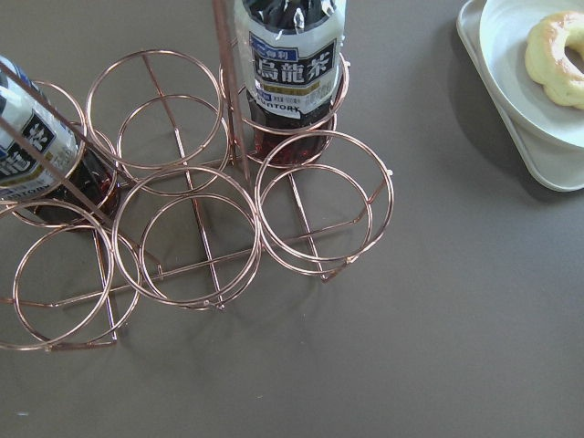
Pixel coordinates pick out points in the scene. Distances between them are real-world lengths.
[request] How far is the spot at pixel x=271, y=265 away from the spot at pixel x=57, y=275? Tell me briefly.
[reply] 17.9 cm or so.
[request] Please compute the straight-line distance between the spot at pixel x=12, y=38 and the spot at pixel x=135, y=399. Tell me briefly.
[reply] About 35.7 cm.
[request] How far off is the spot at pixel x=12, y=38 from whoever took this picture? Tell me briefly.
[reply] 40.8 cm, roughly.
[request] Say the depth of the spot at pixel x=387, y=235. Tell me briefly.
[reply] Estimated at 37.9 cm.
[request] What distance separates the spot at pixel x=135, y=399 from the camera? Tell me briefly.
[reply] Roughly 33.3 cm from the viewpoint.
[request] The spot at pixel x=57, y=275 is how far from the camera? Tell me briefly.
[reply] Close to 35.4 cm.
[request] Length of the straight line joining the spot at pixel x=401, y=378 and the spot at pixel x=387, y=235? Tell me briefly.
[reply] My estimate is 12.0 cm.
